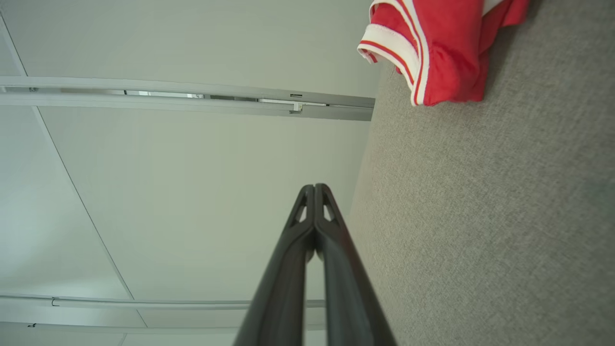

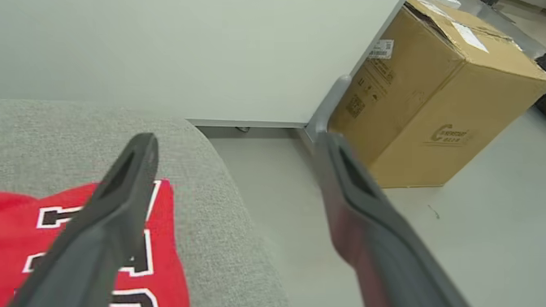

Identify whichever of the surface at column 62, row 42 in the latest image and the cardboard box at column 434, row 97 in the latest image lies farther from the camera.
the cardboard box at column 434, row 97 in the latest image

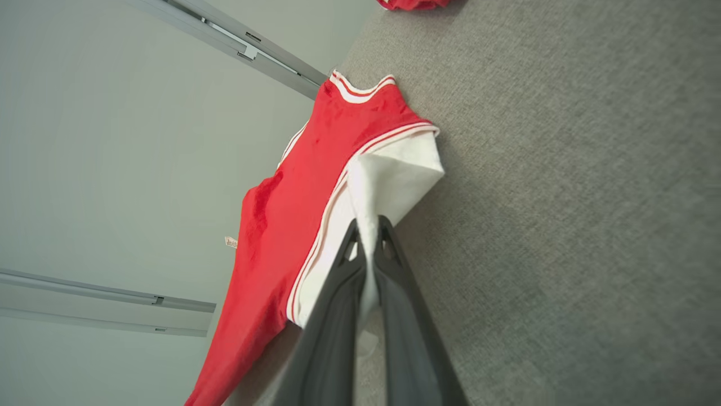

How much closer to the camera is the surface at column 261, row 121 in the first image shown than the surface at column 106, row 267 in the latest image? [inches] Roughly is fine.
7 inches

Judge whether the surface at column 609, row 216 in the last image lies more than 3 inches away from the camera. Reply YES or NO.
YES

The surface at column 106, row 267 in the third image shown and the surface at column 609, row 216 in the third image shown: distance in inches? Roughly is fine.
45 inches

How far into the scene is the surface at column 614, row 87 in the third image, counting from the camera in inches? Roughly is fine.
4 inches

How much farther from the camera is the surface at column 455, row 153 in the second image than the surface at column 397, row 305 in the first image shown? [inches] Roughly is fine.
34 inches

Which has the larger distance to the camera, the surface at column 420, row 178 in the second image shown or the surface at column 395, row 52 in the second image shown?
the surface at column 420, row 178 in the second image shown

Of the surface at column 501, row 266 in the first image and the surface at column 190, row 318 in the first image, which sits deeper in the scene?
the surface at column 190, row 318 in the first image

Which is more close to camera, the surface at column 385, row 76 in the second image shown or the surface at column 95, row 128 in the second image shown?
the surface at column 95, row 128 in the second image shown

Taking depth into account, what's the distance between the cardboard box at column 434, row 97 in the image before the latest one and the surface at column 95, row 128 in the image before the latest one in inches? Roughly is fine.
29 inches

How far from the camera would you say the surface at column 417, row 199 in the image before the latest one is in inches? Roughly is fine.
46 inches

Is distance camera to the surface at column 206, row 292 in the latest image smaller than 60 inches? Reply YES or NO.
YES

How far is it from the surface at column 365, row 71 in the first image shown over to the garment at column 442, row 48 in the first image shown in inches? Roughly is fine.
20 inches

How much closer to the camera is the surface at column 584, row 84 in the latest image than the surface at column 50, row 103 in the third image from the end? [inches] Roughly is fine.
18 inches

